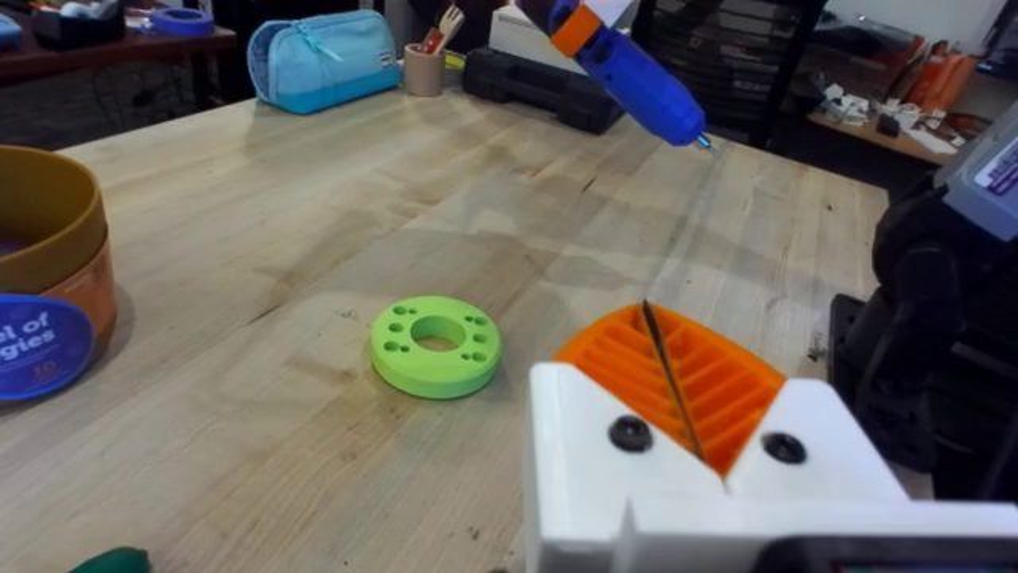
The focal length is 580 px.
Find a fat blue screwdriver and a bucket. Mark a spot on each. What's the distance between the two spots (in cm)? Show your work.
Fat blue screwdriver: at (644, 88), depth ≈ 45.8 cm
Bucket: at (58, 296), depth ≈ 31.0 cm
Gap across the image ≈ 38.7 cm
Depth gap = 45.8 − 31.0 = 14.8 cm
Straight-line distance = √(gap across the image² + depth gap²) = √(38.7² + 14.8²) = 41.4 cm
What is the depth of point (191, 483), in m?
0.303
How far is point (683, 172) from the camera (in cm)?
76.9
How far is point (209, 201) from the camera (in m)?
0.523
